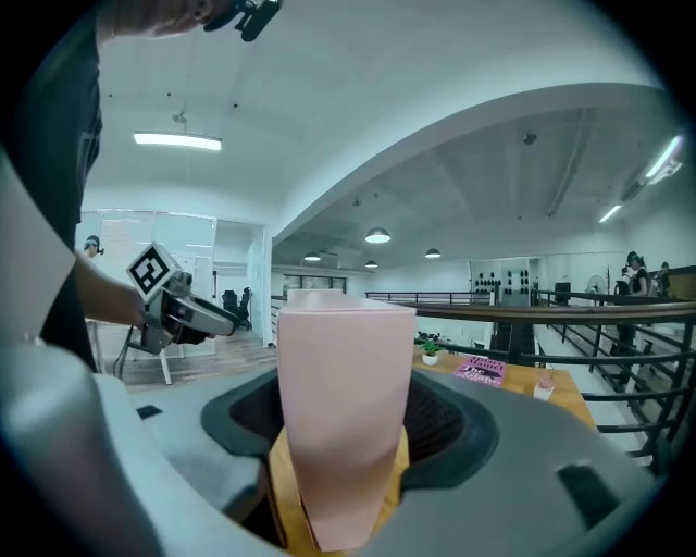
the spot at pixel column 433, row 168 distance to camera: 272 centimetres
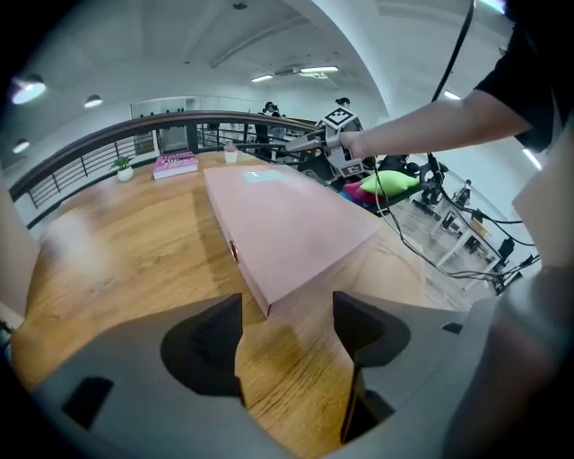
the spot at pixel column 229, row 275 distance to camera: 16 centimetres
